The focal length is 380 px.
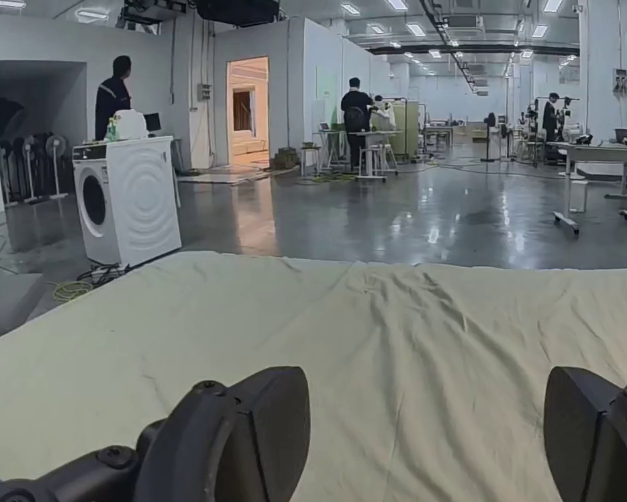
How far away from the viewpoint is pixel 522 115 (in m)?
5.682

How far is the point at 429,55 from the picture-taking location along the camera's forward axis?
633.3 centimetres

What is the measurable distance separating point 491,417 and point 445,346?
0.194 m

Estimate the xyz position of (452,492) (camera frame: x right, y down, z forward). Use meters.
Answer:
(0.131, 0.274, 0.354)

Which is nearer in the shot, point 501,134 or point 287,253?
point 287,253

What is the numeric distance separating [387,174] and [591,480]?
240.70 inches

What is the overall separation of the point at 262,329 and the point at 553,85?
713.6 cm

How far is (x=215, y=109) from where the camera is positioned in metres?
7.612

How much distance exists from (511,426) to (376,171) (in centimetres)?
571.0

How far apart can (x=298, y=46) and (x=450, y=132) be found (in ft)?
10.942

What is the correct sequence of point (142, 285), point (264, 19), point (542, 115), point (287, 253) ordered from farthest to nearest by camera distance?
point (264, 19) → point (542, 115) → point (287, 253) → point (142, 285)

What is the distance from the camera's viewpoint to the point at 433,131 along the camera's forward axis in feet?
20.516

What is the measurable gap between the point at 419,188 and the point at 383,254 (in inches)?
96.62

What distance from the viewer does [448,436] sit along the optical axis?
43.5cm

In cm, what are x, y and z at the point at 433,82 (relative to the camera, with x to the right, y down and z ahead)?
(214.0, -319.3, 643.5)

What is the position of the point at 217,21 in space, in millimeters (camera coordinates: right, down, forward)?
(-2171, -4334, 6599)

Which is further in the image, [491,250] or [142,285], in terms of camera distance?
[491,250]

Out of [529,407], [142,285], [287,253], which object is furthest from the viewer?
[287,253]

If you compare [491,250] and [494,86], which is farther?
[494,86]

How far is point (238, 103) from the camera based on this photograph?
762.3 centimetres

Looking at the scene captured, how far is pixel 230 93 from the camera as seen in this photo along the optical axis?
7.446m

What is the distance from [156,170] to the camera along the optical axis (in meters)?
2.607

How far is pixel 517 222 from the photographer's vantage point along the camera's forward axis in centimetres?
301.6
